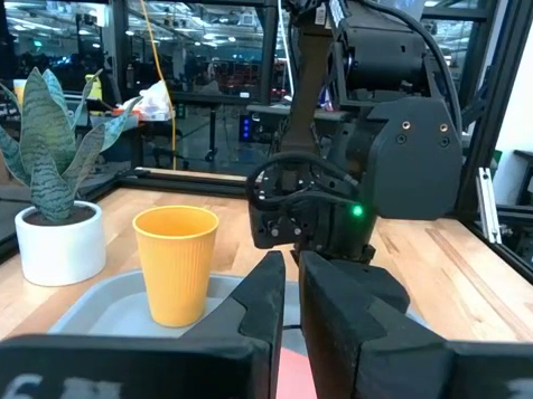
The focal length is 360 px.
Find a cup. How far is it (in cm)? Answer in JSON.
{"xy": [178, 285], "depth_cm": 34.5}
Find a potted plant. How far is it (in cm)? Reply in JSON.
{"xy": [50, 160], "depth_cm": 39.1}
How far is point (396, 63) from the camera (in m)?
0.272
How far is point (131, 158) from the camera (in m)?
2.379
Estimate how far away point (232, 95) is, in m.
3.634
